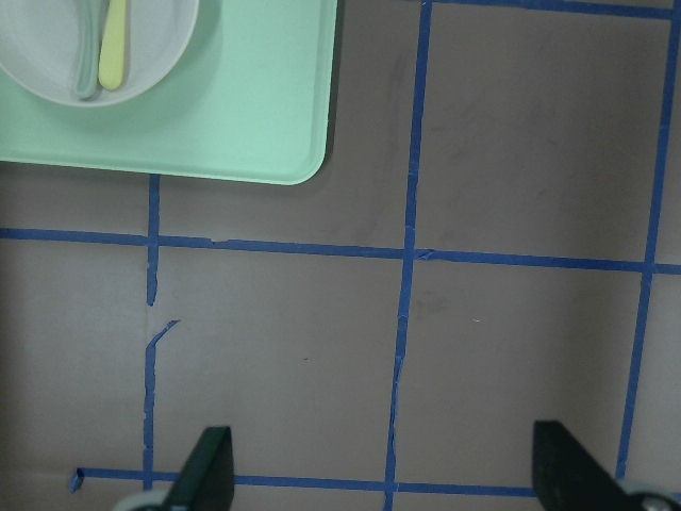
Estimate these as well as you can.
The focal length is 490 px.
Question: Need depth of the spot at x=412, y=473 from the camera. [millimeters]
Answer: 492 millimeters

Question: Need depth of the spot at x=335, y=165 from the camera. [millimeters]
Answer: 465 millimeters

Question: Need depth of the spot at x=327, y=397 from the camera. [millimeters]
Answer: 483 millimeters

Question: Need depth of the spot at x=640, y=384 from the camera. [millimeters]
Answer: 489 millimeters

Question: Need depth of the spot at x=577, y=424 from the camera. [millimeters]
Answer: 491 millimeters

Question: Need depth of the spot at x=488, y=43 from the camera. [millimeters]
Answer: 457 millimeters

